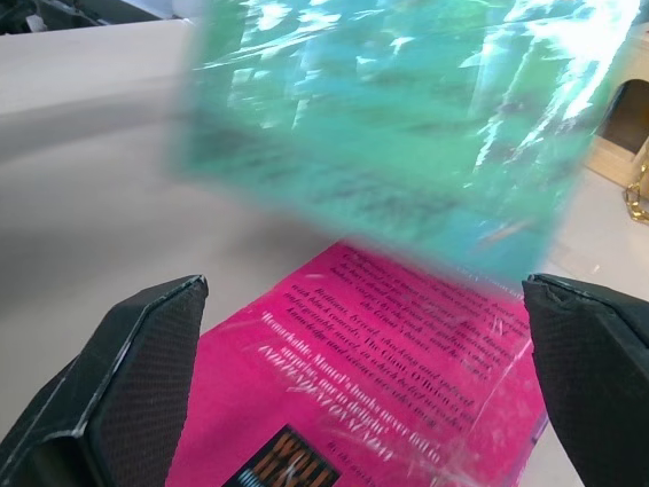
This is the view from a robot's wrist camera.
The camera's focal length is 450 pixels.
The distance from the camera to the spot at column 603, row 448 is 7.0 cm.
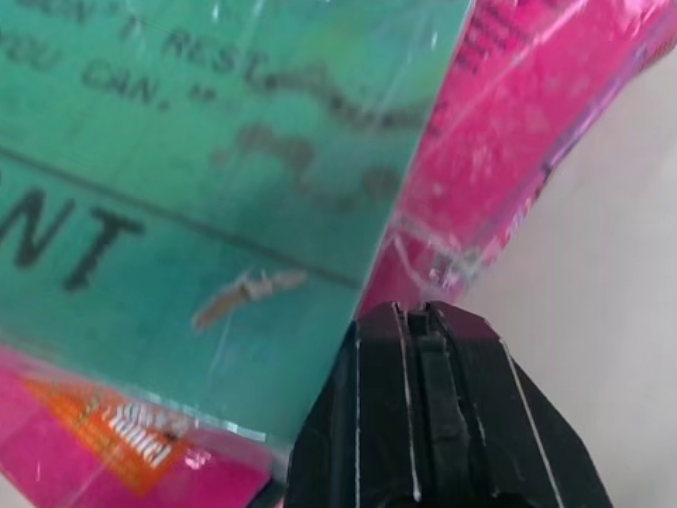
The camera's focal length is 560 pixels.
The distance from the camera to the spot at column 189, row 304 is 8.0 cm.
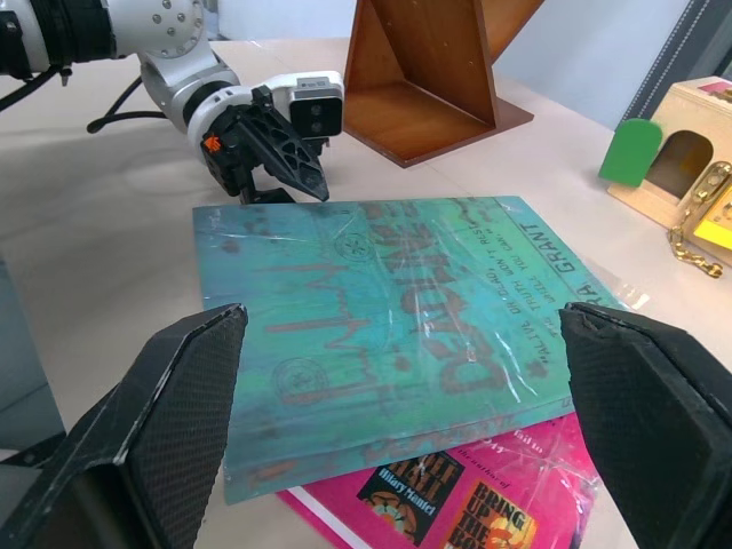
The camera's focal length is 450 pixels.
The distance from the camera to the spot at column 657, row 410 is 6.6 cm.
